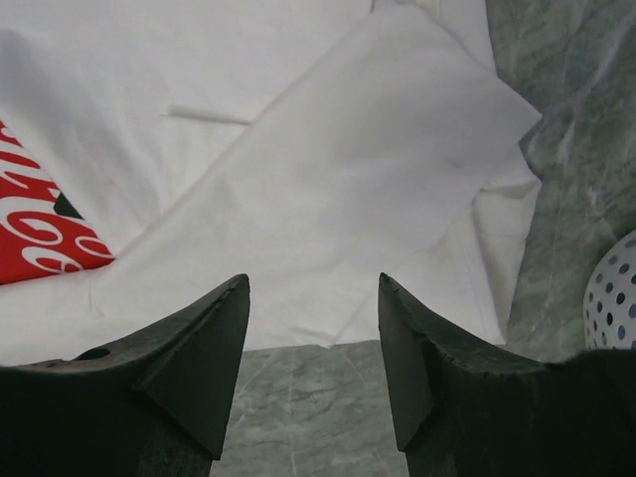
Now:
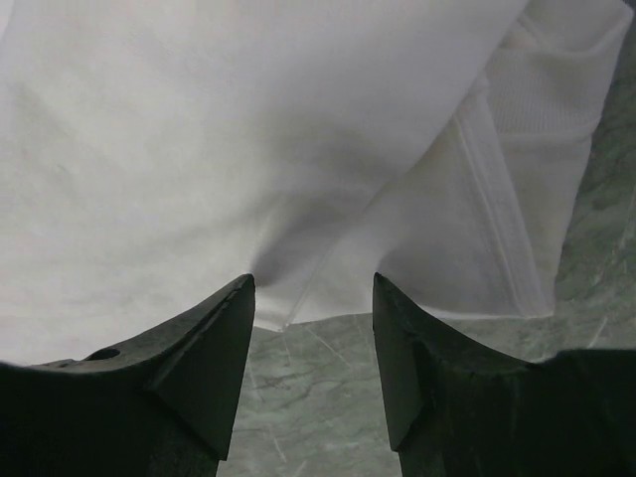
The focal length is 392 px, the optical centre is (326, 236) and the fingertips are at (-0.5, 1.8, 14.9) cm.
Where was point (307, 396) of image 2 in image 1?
[328, 409]
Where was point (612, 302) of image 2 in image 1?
[543, 345]
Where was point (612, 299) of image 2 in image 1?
[543, 343]
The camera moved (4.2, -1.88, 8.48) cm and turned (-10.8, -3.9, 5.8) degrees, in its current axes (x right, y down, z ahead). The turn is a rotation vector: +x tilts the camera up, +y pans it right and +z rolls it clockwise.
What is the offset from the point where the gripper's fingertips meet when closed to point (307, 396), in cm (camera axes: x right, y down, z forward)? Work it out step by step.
Same point in image 1: (328, 409)
Lens distortion: small
Without the rotation = (328, 409) rotated by (10.8, 3.9, -5.8) degrees = (367, 325)
Parallax in y = 325 - 396 = -71 px
Pixels from centre = 325 - 236 = 89 px
Depth = (focal length * move down - pixels from centre * move ahead) / parallax = (392 * (-1.88) - 89 * 8.48) / (-71) = (-736.96 - 754.72) / (-71) = -1491.68 / (-71) = 21.0 cm
Right of the camera = (x - centre x) * depth / focal length = (307 - 326) * 21.0 / 392 = -1.0 cm
Down from the camera = (y - centre y) * depth / focal length = (396 - 236) * 21.0 / 392 = 8.6 cm
From the fingertips = (right, down, depth) - fingertips = (-1.0, 8.6, 21.0) - (-0.5, 1.8, 14.9) = (-0.5, 6.8, 6.1) cm
Between the fingers? no
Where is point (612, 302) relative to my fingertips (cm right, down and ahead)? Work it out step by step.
Same point in image 1: (543, 345)
Lens distortion: small
Without the rotation = (543, 345) rotated by (10.8, 3.9, -5.8) degrees = (579, 248)
Parallax in y = 248 - 302 = -54 px
Pixels from centre = 248 - 236 = 12 px
Depth = (focal length * move down - pixels from centre * move ahead) / parallax = (392 * (-1.88) - 12 * 8.48) / (-54) = (-736.96 - 101.76) / (-54) = -838.72 / (-54) = 15.5 cm
Right of the camera ≈ 11.5 cm
Down from the camera ≈ 2.7 cm
From the fingertips = (right, down, depth) - fingertips = (11.5, 2.7, 15.5) - (-0.5, 1.8, 14.9) = (12.0, 0.9, 0.6) cm
Between the fingers? no
